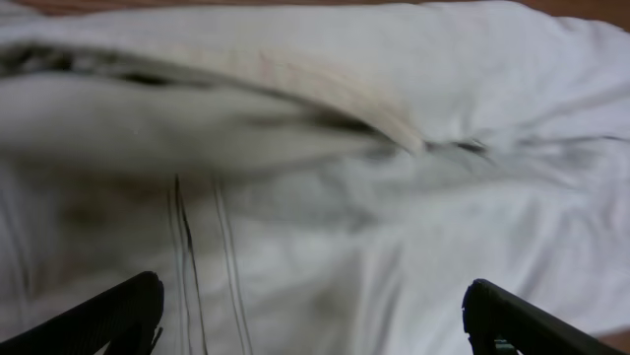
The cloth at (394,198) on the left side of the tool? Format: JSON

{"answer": false}

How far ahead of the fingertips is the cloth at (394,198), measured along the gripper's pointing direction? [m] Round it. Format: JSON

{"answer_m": 0.11}

